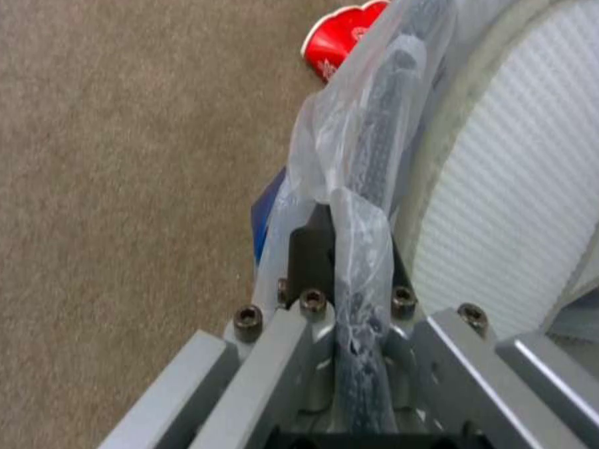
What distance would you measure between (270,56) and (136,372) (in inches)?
13.22

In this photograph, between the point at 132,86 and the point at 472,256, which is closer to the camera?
the point at 472,256

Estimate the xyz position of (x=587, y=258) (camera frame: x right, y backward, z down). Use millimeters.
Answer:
(169, -184, 15)

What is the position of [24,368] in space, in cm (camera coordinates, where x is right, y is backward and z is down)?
(-25.3, -29.7, 10.0)

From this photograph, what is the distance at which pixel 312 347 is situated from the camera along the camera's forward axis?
88 mm

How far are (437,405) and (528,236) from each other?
12.2 cm

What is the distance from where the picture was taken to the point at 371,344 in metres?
0.091

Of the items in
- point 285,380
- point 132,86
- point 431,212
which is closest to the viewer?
point 285,380

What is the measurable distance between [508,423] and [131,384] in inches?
13.41

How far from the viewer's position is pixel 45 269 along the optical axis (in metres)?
0.319

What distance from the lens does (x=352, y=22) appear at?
0.435 m

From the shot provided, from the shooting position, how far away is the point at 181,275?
0.352m

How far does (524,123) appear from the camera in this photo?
0.142 m

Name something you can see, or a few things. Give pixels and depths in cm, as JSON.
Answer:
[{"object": "insole", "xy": [532, 182], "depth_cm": 15.4}, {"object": "red-white cup", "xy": [339, 35], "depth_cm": 42.7}]

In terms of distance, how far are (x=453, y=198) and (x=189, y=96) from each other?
1.141 ft

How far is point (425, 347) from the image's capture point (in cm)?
8.5

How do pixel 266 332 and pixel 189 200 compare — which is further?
pixel 189 200

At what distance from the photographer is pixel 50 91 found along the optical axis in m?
0.359
